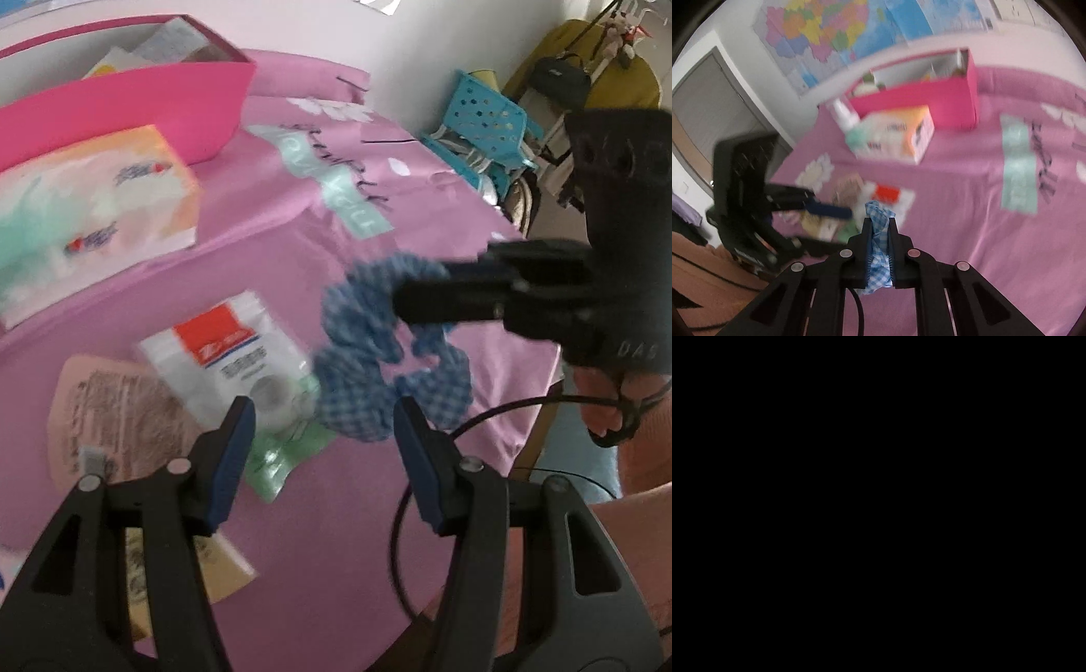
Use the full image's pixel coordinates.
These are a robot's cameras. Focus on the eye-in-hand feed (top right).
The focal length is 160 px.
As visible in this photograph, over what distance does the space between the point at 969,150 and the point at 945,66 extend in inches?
6.68

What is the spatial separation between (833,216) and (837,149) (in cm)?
21.9

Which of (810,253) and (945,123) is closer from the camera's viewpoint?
(810,253)

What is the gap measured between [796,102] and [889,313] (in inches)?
41.37

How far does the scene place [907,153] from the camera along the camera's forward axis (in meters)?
0.209

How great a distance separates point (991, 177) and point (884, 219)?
0.136 metres

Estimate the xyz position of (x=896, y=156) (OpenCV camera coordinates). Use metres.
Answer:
(0.023, -0.037, 0.226)

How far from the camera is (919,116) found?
207mm

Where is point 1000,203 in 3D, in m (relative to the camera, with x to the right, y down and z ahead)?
(0.124, 0.023, 0.129)

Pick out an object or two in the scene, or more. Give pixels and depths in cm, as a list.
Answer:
- blue checked scrunchie (879, 232): 10.6 cm
- white bottle (845, 113): 27.1 cm
- pink box (920, 95): 21.3 cm

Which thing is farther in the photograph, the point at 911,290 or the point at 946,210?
the point at 946,210

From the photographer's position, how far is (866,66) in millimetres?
415

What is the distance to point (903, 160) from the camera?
0.742 ft

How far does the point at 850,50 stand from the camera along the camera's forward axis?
14.77 inches

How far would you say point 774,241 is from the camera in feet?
0.320

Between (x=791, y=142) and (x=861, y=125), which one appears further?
(x=791, y=142)

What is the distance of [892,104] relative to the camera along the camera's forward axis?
0.252 m

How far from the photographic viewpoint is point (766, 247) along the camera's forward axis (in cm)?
9.2
